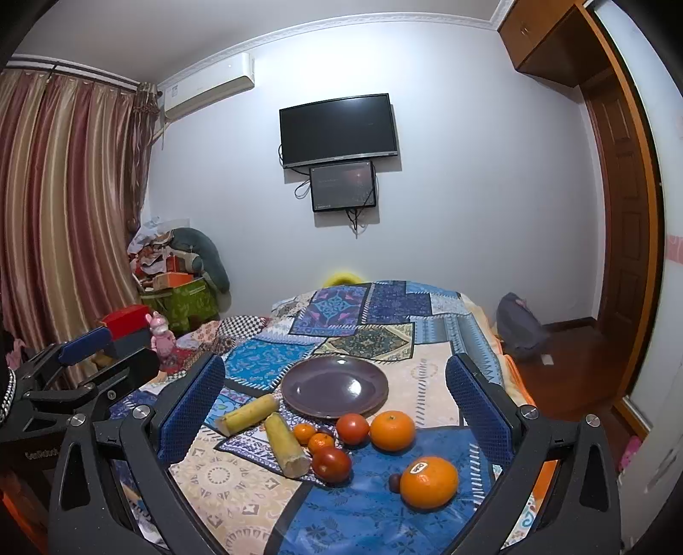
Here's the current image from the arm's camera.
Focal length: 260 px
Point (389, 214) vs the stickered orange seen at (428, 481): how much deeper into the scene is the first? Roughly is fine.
1384 millimeters
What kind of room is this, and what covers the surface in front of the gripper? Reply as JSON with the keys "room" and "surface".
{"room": "bedroom", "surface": "patterned patchwork-style bed cover"}
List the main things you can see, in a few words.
Plate, fruit, yellowish stalk pieces, bed, screens, curtain, air conditioner, door, gripper jaws
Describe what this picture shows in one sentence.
Two black and blue gripper jaws reach over a bed with a patterned cover, where a dark round plate sits near oranges, red tomato-like fruit and two yellowish stalk pieces, with screens mounted on the wall behind.
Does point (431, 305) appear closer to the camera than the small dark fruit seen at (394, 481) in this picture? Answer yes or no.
No
